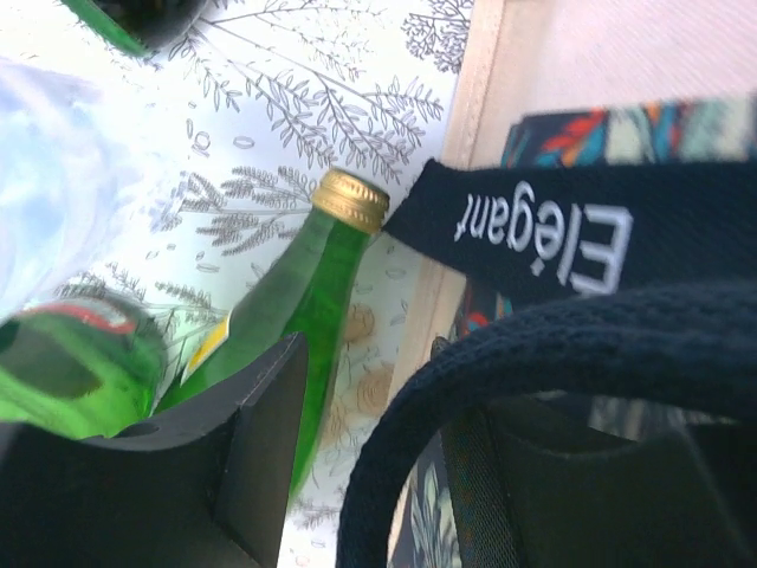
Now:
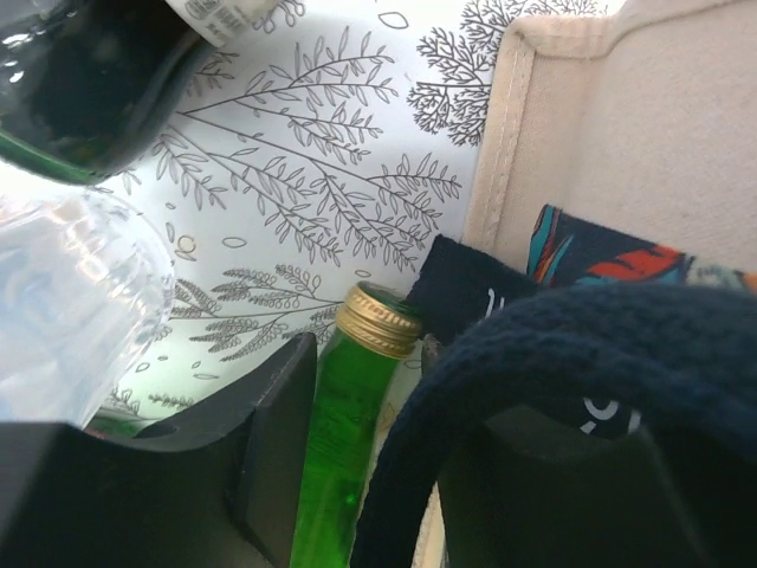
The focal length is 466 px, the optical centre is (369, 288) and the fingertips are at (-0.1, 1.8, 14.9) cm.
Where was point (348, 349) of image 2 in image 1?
[323, 223]
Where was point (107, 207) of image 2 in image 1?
[136, 101]
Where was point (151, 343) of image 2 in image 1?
[162, 232]
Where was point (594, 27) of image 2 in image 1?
out of view
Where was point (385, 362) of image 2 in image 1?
[356, 235]
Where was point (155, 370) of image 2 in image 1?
[163, 259]
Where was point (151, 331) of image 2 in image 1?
[162, 221]
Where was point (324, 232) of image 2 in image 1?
[322, 140]
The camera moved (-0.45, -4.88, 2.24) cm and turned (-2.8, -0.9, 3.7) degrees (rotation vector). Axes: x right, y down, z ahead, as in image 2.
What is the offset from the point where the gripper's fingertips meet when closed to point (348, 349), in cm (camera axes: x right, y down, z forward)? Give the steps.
Same point in image 1: (323, 223)
Lens distortion: small
Without the rotation = (323, 223) rotated by (2.8, 0.9, -3.7) degrees = (325, 203)
Disparity in y = 203 - 349 = -146 px
Pixels from centre = 203 - 288 = -85 px
Depth = (focal length * move down - pixels from centre * move ahead) / disparity = (466 * (-4.88) - (-85) * 2.24) / (-146) = (-2274.08 - (-190.4)) / (-146) = -2083.68 / (-146) = 14.3 cm
Right of the camera = (x - centre x) * depth / focal length = (348 - 369) * 14.3 / 466 = -0.6 cm
Down from the camera = (y - centre y) * depth / focal length = (349 - 288) * 14.3 / 466 = 1.9 cm
Offset = (right, down, depth) - fingertips = (-0.6, 1.9, 14.3) - (-0.1, 1.8, 14.9) = (-0.5, 0.1, -0.6) cm
Between the fingers? yes
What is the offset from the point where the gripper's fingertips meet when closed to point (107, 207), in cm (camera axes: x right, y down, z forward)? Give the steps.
Same point in image 1: (136, 101)
Lens distortion: small
Without the rotation = (136, 101) rotated by (2.8, 0.9, -3.7) degrees = (128, 91)
Disparity in y = 91 - 207 = -116 px
Pixels from centre = 91 - 288 = -197 px
Depth = (focal length * move down - pixels from centre * move ahead) / disparity = (466 * (-4.88) - (-197) * 2.24) / (-116) = (-2274.08 - (-441.28)) / (-116) = -1832.8 / (-116) = 15.8 cm
Right of the camera = (x - centre x) * depth / focal length = (107 - 369) * 15.8 / 466 = -8.9 cm
Down from the camera = (y - centre y) * depth / focal length = (207 - 288) * 15.8 / 466 = -2.7 cm
Offset = (right, down, depth) - fingertips = (-8.9, -2.7, 15.8) - (-0.1, 1.8, 14.9) = (-8.8, -4.5, 0.9) cm
Between the fingers? no
